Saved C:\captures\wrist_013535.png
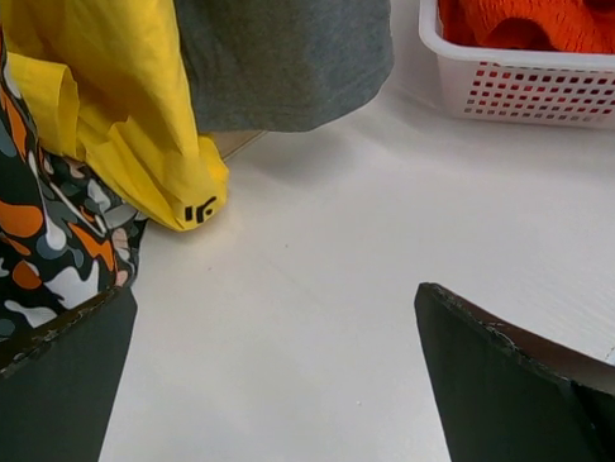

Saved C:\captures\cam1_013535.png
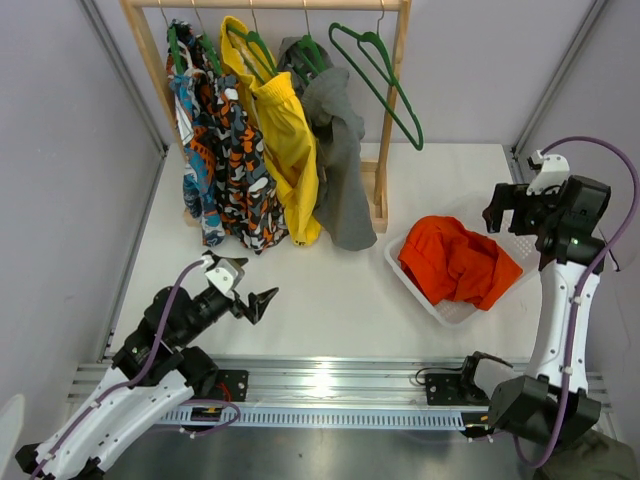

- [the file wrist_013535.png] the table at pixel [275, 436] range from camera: 0.34 meters
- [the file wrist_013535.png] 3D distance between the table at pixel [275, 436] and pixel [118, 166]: 0.24 meters
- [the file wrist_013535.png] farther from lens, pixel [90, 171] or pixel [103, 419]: Pixel [90, 171]
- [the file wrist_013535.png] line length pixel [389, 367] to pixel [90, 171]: 0.28 meters
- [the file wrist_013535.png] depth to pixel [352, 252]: 0.42 meters
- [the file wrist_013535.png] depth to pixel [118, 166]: 0.39 meters
